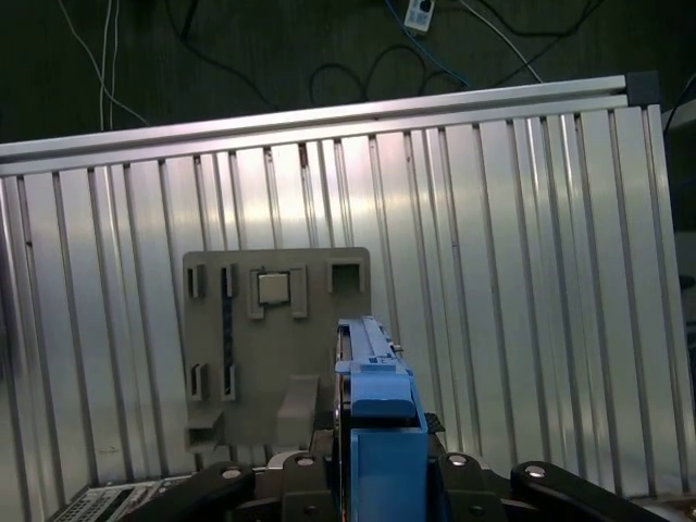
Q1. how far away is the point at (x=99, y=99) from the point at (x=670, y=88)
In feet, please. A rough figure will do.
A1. 6 ft.

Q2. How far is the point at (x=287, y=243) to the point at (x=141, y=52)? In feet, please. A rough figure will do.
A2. 4 ft.

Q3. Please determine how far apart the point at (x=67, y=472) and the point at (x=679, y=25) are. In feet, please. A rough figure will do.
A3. 6 ft.

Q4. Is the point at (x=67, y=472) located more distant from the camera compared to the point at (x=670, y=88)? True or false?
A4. False.

